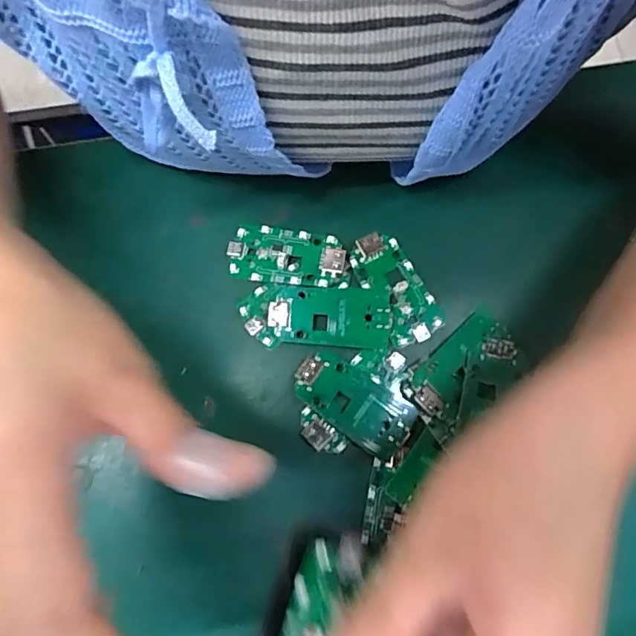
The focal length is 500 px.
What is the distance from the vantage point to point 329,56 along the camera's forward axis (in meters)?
0.190

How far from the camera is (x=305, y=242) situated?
27.3 cm

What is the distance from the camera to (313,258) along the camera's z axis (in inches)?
10.66

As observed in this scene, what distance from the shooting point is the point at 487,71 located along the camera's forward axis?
18.3 cm

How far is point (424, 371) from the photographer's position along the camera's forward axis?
252 millimetres

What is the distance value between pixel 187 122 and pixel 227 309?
0.381 feet

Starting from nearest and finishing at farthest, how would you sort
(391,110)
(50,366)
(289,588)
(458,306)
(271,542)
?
1. (50,366)
2. (289,588)
3. (391,110)
4. (271,542)
5. (458,306)

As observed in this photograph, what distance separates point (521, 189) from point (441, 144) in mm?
120

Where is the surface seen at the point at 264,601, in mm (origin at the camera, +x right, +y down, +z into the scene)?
(-25, 129, 228)

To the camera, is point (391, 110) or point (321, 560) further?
point (391, 110)

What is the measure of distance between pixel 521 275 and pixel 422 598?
194 mm

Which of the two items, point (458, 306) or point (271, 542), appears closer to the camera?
point (271, 542)

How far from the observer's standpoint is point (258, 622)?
222mm

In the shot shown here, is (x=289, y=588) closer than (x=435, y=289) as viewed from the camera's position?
Yes

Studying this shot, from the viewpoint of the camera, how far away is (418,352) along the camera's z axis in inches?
10.22

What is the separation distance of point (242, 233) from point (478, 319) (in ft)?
0.449

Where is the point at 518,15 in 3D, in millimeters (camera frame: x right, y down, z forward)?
(68, -102, 168)

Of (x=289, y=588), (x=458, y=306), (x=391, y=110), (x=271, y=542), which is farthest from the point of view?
(x=458, y=306)

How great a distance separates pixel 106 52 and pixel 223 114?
0.155 feet

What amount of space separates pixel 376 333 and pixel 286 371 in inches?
2.02

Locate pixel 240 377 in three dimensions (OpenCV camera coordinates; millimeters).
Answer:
(-41, 32, 264)

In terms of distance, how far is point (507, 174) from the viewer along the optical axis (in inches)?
12.51

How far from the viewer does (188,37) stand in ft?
0.590
